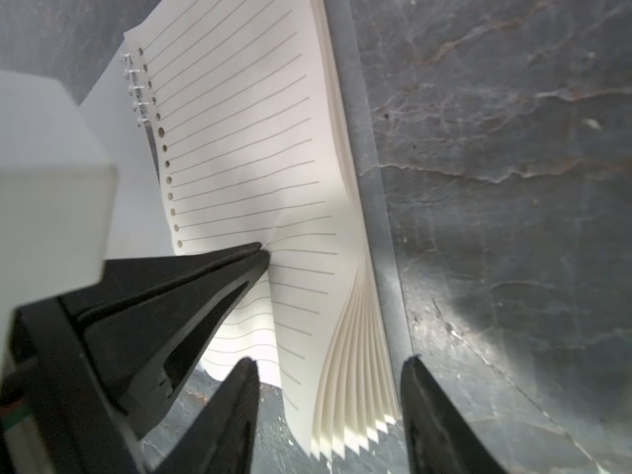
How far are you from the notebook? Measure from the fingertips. Approx. 13.6cm
